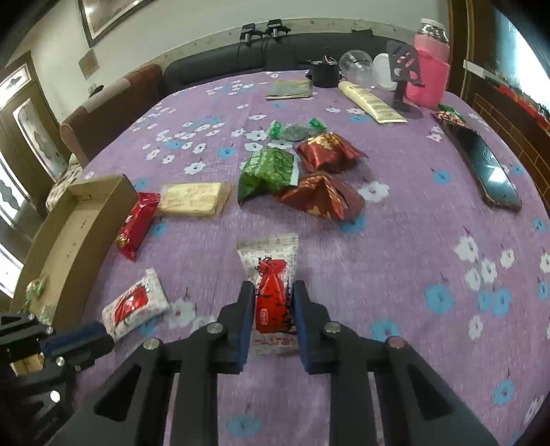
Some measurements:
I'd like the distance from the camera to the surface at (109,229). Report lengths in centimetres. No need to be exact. 17 centimetres.
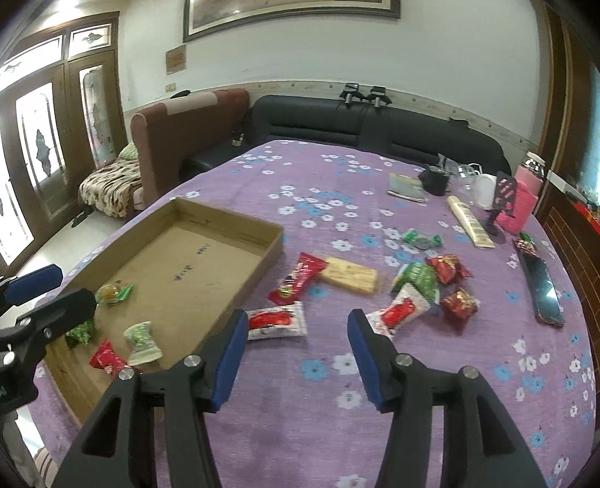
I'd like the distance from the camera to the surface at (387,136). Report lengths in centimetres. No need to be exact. 125 centimetres.
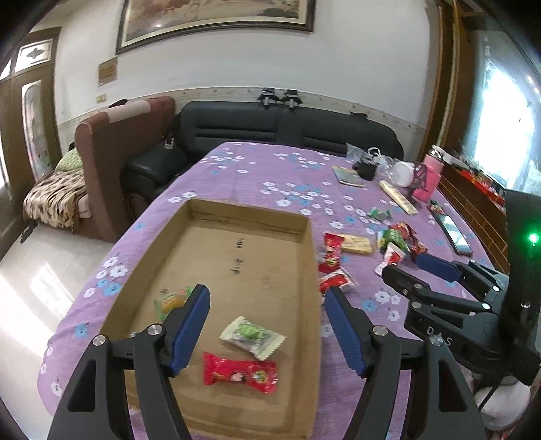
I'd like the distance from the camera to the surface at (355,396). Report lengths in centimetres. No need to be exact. 15 centimetres.
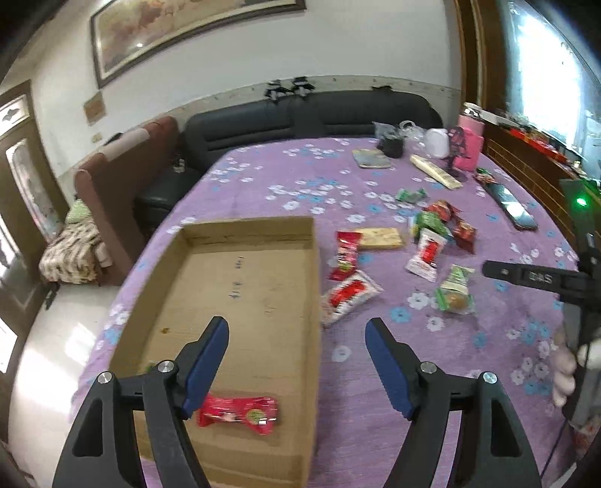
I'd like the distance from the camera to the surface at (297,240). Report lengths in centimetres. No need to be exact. 32 centimetres.
